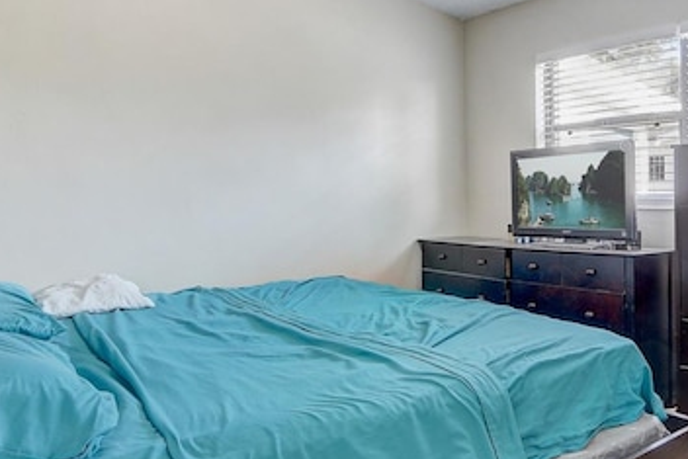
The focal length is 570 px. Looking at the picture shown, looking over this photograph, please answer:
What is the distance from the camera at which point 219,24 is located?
310 centimetres

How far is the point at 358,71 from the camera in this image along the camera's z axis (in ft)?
11.9

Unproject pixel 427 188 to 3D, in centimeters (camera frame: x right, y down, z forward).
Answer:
(60, -30, 400)

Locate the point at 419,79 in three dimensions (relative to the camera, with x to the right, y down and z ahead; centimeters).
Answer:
(54, -106, 393)

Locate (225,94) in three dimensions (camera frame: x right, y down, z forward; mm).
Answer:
(-609, -725, 3128)

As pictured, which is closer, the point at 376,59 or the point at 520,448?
the point at 520,448

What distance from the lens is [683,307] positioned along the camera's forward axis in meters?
2.49

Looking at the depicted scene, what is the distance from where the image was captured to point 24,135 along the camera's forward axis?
262 cm

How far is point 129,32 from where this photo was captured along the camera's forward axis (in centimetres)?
285

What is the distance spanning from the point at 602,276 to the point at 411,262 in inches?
56.8

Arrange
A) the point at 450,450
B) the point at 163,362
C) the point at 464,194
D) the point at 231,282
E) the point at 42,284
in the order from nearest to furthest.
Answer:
the point at 450,450 < the point at 163,362 < the point at 42,284 < the point at 231,282 < the point at 464,194

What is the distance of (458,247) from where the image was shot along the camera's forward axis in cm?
359

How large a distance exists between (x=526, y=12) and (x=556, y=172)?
126 centimetres

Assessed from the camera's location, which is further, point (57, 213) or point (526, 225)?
point (526, 225)

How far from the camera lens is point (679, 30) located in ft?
9.56

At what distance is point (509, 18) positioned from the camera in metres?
3.85

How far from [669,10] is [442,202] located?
1882 mm

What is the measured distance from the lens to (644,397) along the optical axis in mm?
1715

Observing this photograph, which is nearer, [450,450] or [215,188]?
[450,450]

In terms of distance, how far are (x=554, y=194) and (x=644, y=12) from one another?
1.17 m

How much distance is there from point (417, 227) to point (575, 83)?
4.67ft

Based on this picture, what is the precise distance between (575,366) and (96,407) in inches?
46.5

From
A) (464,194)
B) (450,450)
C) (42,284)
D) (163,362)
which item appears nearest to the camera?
(450,450)
